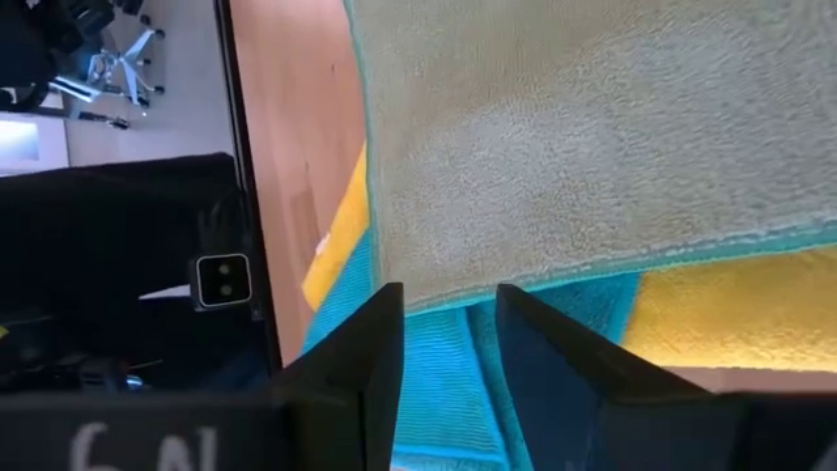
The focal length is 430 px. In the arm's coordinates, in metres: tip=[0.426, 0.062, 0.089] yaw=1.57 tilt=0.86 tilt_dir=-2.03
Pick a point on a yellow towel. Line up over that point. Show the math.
Yellow towel: at (739, 313)
Where the gripper would land: (590, 277)
Error right in the picture ≈ 0.044 m
Error up in the picture ≈ -0.008 m
Picture right, in the arm's axes = (cos(yaw), sin(yaw)) = (cos(1.57), sin(1.57)) = (0.001, 1.000)
Picture up, in the arm's axes = (-sin(yaw), cos(yaw)) = (-1.000, 0.001)
Move = error right · picture right + error up · picture up = 0.044 · (0.001, 1.000) + (-0.008) · (-1.000, 0.001) = (0.008, 0.044) m
New position = tip + move = (0.426, 0.062) + (0.008, 0.044) = (0.434, 0.106) m
Length of the move = √(0.008² + 0.044²) = 0.045 m
Lined up before the move (within 0.02 m)? 0.045 ≥ 0.02, so no
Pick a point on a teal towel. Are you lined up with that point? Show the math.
Teal towel: at (458, 429)
Where the gripper would land: (590, 277)
Error right in the picture ≈ -0.072 m
Error up in the picture ≈ -0.086 m
Picture right, in the arm's axes = (cos(yaw), sin(yaw)) = (cos(1.57), sin(1.57)) = (0.001, 1.000)
Picture up, in the arm's axes = (-sin(yaw), cos(yaw)) = (-1.000, 0.001)
Move = error right · picture right + error up · picture up = -0.072 · (0.001, 1.000) + (-0.086) · (-1.000, 0.001) = (0.086, -0.072) m
New position = tip + move = (0.426, 0.062) + (0.086, -0.072) = (0.512, -0.010) m
Length of the move = √(0.086² + (-0.072)²) = 0.112 m
Lined up (within 0.02 m)? 0.112 ≥ 0.02, so no
